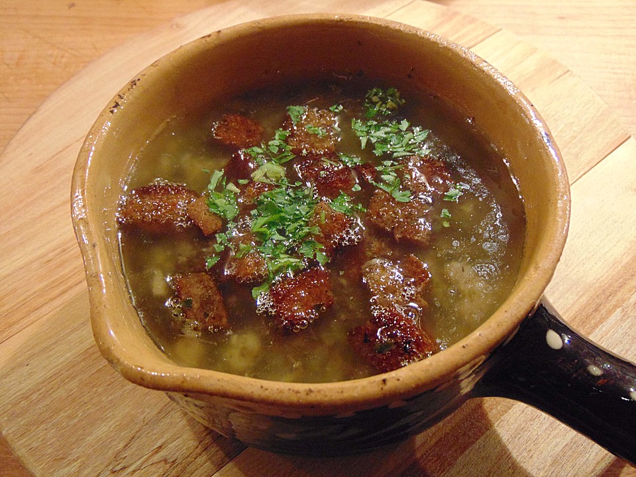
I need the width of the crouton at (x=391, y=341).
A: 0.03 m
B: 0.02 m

B

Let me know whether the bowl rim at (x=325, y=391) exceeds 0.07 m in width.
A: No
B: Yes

B

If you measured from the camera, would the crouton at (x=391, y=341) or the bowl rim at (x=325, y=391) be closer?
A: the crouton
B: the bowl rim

B

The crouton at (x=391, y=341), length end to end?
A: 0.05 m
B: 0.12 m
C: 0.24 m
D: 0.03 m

D

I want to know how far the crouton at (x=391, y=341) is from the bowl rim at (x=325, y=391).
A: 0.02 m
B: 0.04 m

B

